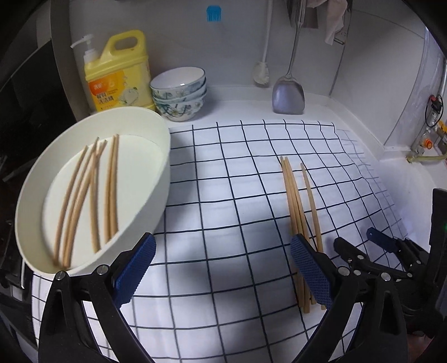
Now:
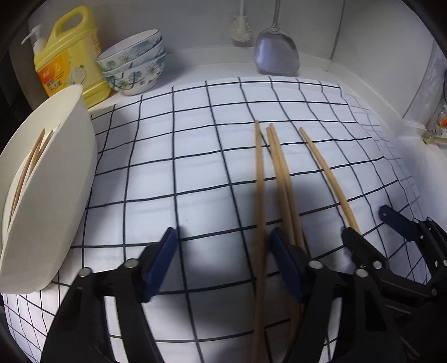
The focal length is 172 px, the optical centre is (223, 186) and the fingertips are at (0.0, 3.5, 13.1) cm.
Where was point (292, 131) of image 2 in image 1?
[299, 162]
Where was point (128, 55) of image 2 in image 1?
[184, 91]
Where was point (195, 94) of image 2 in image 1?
[234, 131]
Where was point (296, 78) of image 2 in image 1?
[302, 120]
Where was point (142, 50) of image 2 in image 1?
[194, 88]
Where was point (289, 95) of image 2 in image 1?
[297, 134]
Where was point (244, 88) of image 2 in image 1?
[267, 128]
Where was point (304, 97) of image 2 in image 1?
[307, 135]
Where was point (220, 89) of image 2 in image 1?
[251, 128]
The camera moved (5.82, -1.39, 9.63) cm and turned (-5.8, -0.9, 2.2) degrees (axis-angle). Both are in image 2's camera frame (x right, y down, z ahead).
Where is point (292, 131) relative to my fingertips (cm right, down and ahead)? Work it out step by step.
In image 1: (299, 162)
Lens distortion: too large to triangulate
Depth by eye ≈ 18.1 cm
Right of the camera ≈ 8.0 cm
Down from the camera ≈ -6.5 cm
From the fingertips = (right, down, depth) − fingertips = (8.0, -6.5, 18.1) − (0.0, 3.5, 13.1) = (8.0, -10.0, 5.0) cm
If I closed now, would that point be between the fingertips? no
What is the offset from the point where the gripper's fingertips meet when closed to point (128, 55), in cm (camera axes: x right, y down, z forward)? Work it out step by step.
In image 1: (184, 91)
Lens distortion: too large to triangulate
Depth by eye ≈ 16.0 cm
Right of the camera ≈ -13.3 cm
Down from the camera ≈ -18.5 cm
From the fingertips = (right, down, depth) − fingertips = (-13.3, -18.5, 16.0) − (0.0, 3.5, 13.1) = (-13.3, -22.0, 2.9) cm
If I closed now, would that point be between the fingertips? no
